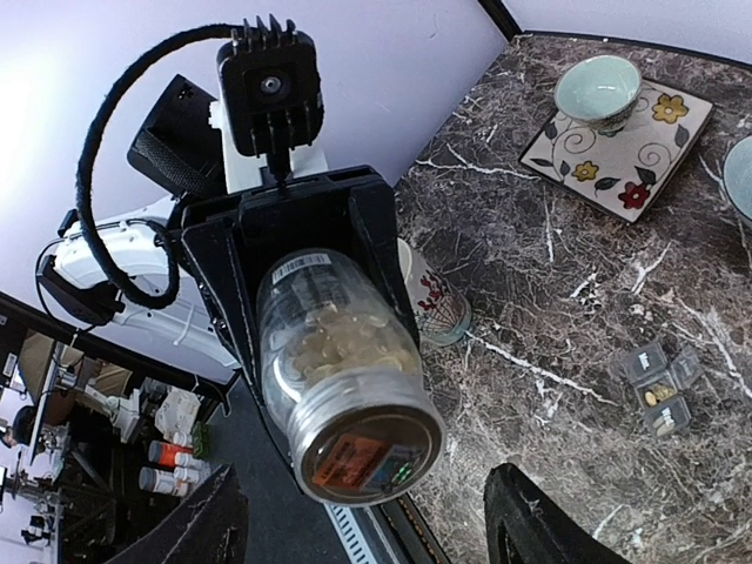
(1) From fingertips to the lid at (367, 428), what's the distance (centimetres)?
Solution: 2.0
